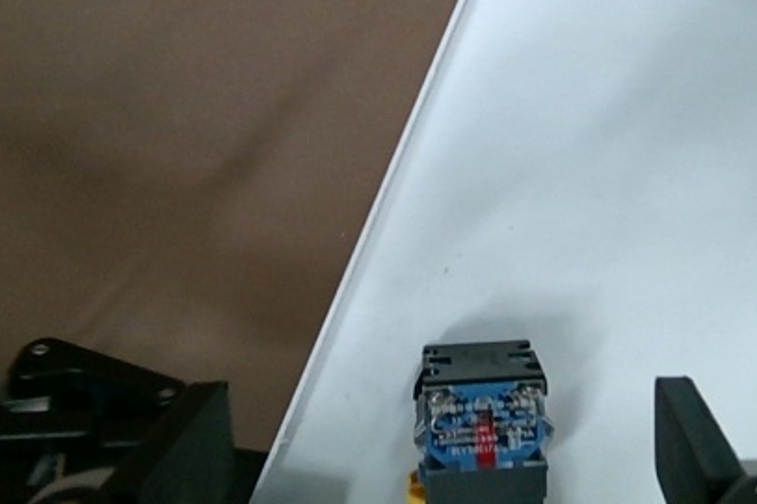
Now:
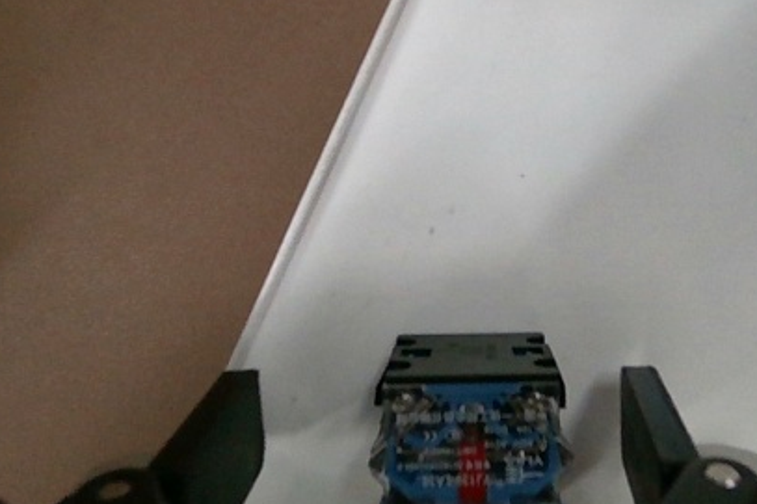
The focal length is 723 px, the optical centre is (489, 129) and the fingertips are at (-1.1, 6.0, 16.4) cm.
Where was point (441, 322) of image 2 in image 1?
[455, 335]
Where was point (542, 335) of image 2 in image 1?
[528, 342]
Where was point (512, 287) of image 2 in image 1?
[505, 307]
